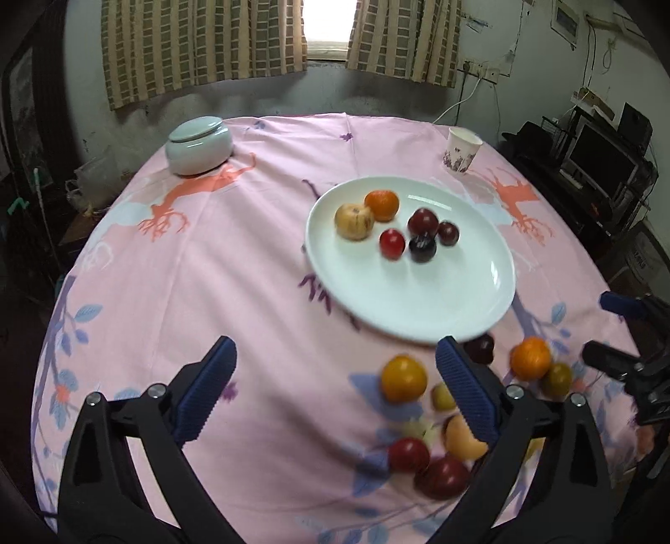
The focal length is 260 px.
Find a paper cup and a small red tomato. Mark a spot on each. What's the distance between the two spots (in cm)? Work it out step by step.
Paper cup: pixel (464, 144), depth ~ 39.5 cm
Small red tomato: pixel (392, 240), depth ~ 27.2 cm
Difference in the image plane ~ 26.5 cm
Depth difference = 39.5 - 27.2 = 12.3 cm
Straight-line distance = sqrt(difference in the image plane**2 + depth difference**2) = sqrt(26.5**2 + 12.3**2) = 29.2 cm
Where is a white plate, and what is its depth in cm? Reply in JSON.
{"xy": [459, 293], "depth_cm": 26.3}
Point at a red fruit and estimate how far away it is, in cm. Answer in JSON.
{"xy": [408, 454], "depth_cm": 14.3}
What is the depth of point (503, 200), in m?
0.394
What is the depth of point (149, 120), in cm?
83.1
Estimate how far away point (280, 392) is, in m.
0.193
